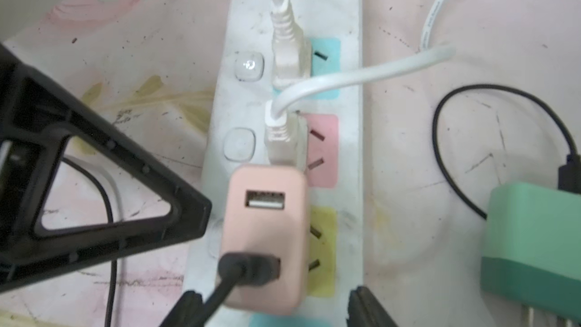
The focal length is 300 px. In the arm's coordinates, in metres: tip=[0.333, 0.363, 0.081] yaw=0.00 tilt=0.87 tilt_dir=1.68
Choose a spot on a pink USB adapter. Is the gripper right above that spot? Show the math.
Pink USB adapter: pixel (265, 237)
Going straight down, the gripper lands at: (274, 308)
Offset right in the picture ≈ -0.001 m
Offset up in the picture ≈ 0.019 m
Picture right, in the arm's axes = (cos(yaw), sin(yaw)) = (cos(0.00), sin(0.00)) = (1.000, 0.000)
Picture up, in the arm's axes = (-sin(yaw), cos(yaw)) = (0.000, 1.000)
Move = offset right × picture right + offset up × picture up = -0.001 × (1.000, 0.000) + 0.019 × (0.000, 1.000) = (-0.001, 0.019) m
Target = tip + move = (0.333, 0.363) + (-0.001, 0.019) = (0.332, 0.382) m
Distance to move = √((-0.001)² + 0.019²) = 0.019 m
Lined up (within 0.02 m)? 0.019 < 0.02, so yes
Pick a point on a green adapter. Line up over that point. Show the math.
Green adapter: pixel (554, 260)
Going straight down, the gripper lands at: (274, 308)
Offset right in the picture ≈ 0.107 m
Offset up in the picture ≈ 0.015 m
Picture right, in the arm's axes = (cos(yaw), sin(yaw)) = (cos(0.00), sin(0.00)) = (1.000, 0.000)
Picture up, in the arm's axes = (-sin(yaw), cos(yaw)) = (0.000, 1.000)
Move = offset right × picture right + offset up × picture up = 0.107 × (1.000, 0.000) + 0.015 × (0.000, 1.000) = (0.107, 0.015) m
Target = tip + move = (0.333, 0.363) + (0.107, 0.015) = (0.440, 0.378) m
Distance to move = √(0.107² + 0.015²) = 0.108 m
Lined up before the move (within 0.02 m)? 0.108 ≥ 0.02, so no
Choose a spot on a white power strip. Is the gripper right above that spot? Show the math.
White power strip: pixel (352, 148)
Going straight down, the gripper lands at: (274, 308)
Offset right in the picture ≈ 0.033 m
Offset up in the picture ≈ 0.060 m
Picture right, in the arm's axes = (cos(yaw), sin(yaw)) = (cos(0.00), sin(0.00)) = (1.000, 0.000)
Picture up, in the arm's axes = (-sin(yaw), cos(yaw)) = (0.000, 1.000)
Move = offset right × picture right + offset up × picture up = 0.033 × (1.000, 0.000) + 0.060 × (0.000, 1.000) = (0.033, 0.060) m
Target = tip + move = (0.333, 0.363) + (0.033, 0.060) = (0.366, 0.423) m
Distance to move = √(0.033² + 0.060²) = 0.068 m
Lined up (within 0.02 m)? 0.068 ≥ 0.02, so no
